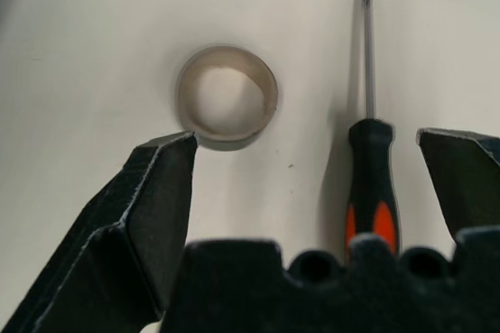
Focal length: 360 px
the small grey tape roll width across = 4.9 cm.
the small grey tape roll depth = 17.1 cm.
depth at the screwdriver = 16.9 cm.
